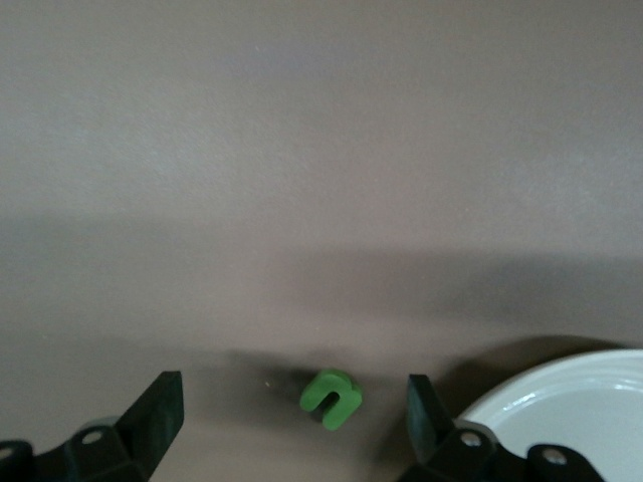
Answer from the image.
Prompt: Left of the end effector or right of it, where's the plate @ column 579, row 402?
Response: right

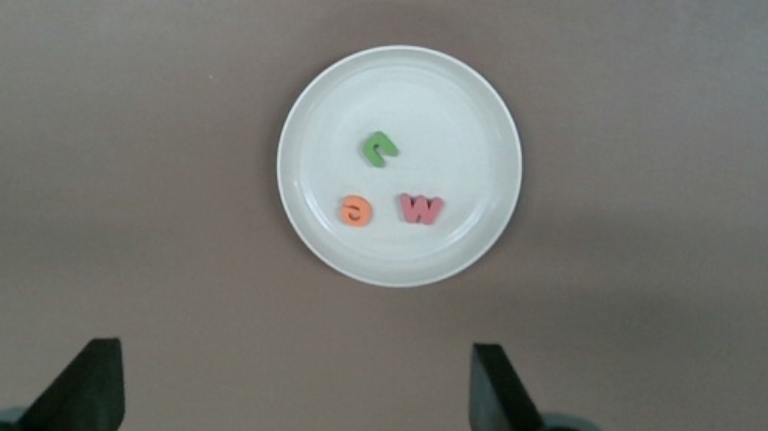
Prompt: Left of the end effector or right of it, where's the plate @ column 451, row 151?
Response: right

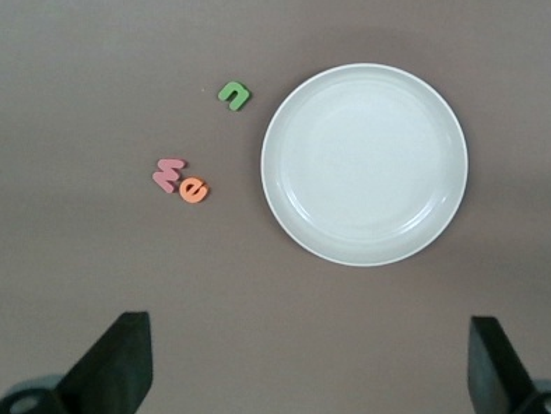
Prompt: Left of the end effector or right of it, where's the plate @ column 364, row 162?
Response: right

